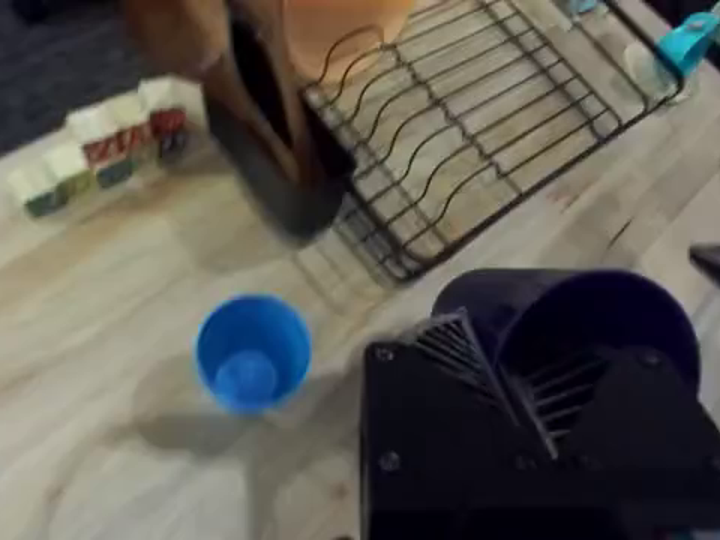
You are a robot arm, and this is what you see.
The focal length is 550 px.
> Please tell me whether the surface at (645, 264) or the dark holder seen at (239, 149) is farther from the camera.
The surface at (645, 264).
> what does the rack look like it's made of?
it looks like it's made of dark metal wire.
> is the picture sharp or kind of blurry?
it's kind of blurry, with soft edges on most things.
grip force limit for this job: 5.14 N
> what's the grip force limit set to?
5.14 N
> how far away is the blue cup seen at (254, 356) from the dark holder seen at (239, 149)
~0.171 m.
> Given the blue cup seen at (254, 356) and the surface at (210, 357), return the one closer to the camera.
The surface at (210, 357).
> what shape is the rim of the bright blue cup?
round
